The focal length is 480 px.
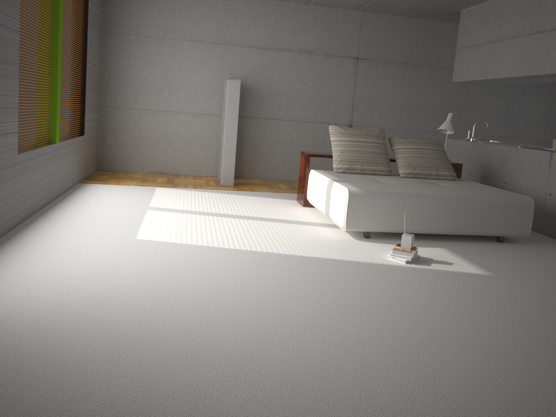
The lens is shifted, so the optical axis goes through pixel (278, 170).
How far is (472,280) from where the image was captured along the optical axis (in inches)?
154

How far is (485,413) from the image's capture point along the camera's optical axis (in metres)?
2.09

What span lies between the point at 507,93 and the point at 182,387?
9092 millimetres

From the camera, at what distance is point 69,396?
1.98m

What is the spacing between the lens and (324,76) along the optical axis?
8662 millimetres

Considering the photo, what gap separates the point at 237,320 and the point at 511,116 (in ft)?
27.7

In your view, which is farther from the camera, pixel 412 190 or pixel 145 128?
pixel 145 128

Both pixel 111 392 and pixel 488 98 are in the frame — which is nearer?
pixel 111 392

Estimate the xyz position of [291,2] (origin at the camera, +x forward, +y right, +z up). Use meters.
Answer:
(8.39, 0.23, 2.92)

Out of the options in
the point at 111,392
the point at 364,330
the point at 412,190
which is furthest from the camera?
the point at 412,190

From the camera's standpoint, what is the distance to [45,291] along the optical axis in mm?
3009

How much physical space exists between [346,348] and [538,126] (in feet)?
28.5

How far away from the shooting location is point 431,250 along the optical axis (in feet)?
15.6

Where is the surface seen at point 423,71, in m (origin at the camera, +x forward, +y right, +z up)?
(8.99, 2.73, 1.85)

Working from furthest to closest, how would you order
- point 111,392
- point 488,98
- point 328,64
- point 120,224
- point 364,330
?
point 488,98 → point 328,64 → point 120,224 → point 364,330 → point 111,392

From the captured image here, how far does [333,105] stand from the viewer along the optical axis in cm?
877

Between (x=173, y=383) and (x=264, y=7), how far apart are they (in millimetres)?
7243

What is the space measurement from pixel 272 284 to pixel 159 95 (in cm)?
556

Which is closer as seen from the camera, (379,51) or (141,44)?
(141,44)

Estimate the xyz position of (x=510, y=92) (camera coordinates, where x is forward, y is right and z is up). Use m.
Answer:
(9.36, 4.54, 1.52)

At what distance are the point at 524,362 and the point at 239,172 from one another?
644 cm

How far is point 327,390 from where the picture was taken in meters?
2.17

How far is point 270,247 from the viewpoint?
173 inches
